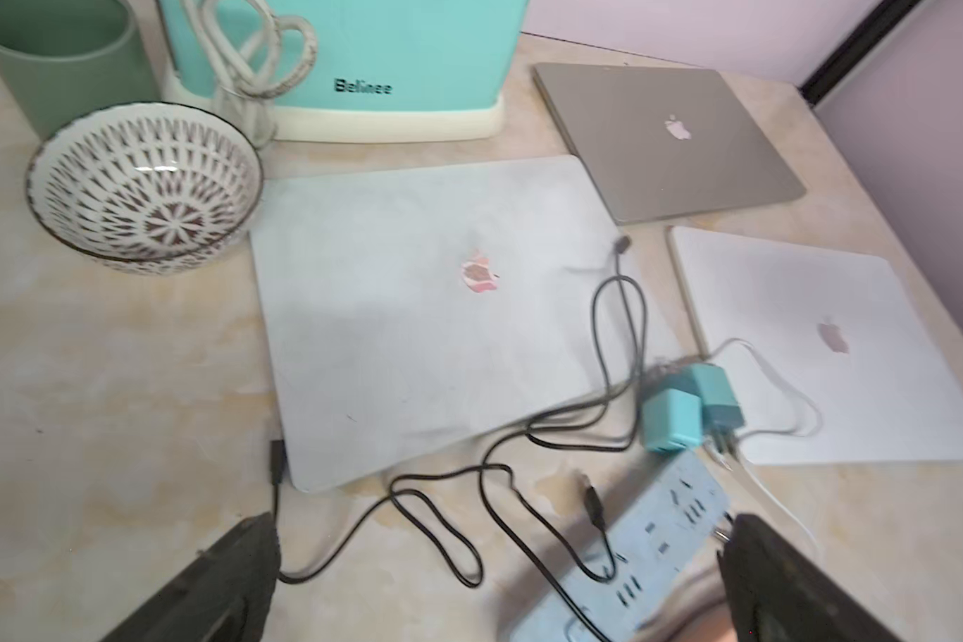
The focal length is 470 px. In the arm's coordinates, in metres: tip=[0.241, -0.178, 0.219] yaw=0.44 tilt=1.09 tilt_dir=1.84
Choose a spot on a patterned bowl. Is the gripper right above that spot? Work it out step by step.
Patterned bowl: pixel (144, 184)
Going straight down, the gripper lands at: (378, 596)
Offset right in the picture: about -0.180 m
Offset up in the picture: about 0.206 m
Picture right, in the arm's axes = (cos(yaw), sin(yaw)) = (cos(0.44), sin(0.44)) = (0.905, 0.426)
Picture up, in the arm's axes = (-sin(yaw), cos(yaw)) = (-0.426, 0.905)
Move = offset right * picture right + offset up * picture up = -0.180 * (0.905, 0.426) + 0.206 * (-0.426, 0.905) = (-0.251, 0.110) m
Target = tip + move = (0.241, -0.178) + (-0.251, 0.110) = (-0.010, -0.068) m
Distance to move = sqrt((-0.251)^2 + 0.110^2) = 0.274 m
Lined up (within 0.02 m)? 0.274 >= 0.02, so no
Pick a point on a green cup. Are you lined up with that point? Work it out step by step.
Green cup: pixel (54, 26)
Going straight down, the gripper lands at: (378, 596)
Offset right in the picture: about -0.259 m
Offset up in the picture: about 0.295 m
Picture right, in the arm's axes = (cos(yaw), sin(yaw)) = (cos(0.44), sin(0.44)) = (0.905, 0.426)
Picture up, in the arm's axes = (-sin(yaw), cos(yaw)) = (-0.426, 0.905)
Move = offset right * picture right + offset up * picture up = -0.259 * (0.905, 0.426) + 0.295 * (-0.426, 0.905) = (-0.360, 0.157) m
Target = tip + move = (0.241, -0.178) + (-0.360, 0.157) = (-0.119, -0.021) m
Distance to move = sqrt((-0.360)^2 + 0.157^2) = 0.393 m
Lined up (within 0.02 m)? 0.393 >= 0.02, so no
